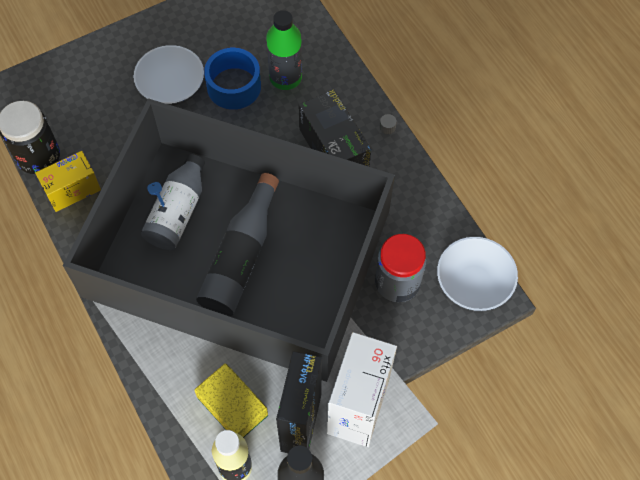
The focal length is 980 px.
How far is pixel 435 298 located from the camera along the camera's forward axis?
1503mm

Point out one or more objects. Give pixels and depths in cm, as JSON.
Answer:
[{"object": "box", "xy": [332, 129], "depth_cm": 154.2}]

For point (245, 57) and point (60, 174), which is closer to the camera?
point (60, 174)

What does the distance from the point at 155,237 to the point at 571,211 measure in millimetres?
1130

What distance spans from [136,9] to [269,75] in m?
0.975

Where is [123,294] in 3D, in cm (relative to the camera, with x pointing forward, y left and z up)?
(141.3, 28.3, -7.9)

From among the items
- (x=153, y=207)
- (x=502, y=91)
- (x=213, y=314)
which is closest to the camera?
(x=213, y=314)

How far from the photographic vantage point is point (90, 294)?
147.0 cm

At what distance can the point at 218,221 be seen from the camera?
1.554 meters

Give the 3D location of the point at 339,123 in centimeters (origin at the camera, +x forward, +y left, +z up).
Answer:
(154.6, -3.1, 18.4)

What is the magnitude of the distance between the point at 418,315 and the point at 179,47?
2.022ft

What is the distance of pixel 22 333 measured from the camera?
6.981 feet

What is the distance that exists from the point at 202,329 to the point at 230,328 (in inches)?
2.68

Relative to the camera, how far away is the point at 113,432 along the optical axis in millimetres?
2036

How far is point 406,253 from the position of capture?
4.645 feet

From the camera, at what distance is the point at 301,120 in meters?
1.590

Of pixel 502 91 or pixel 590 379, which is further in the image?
pixel 502 91

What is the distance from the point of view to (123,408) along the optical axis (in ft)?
6.751
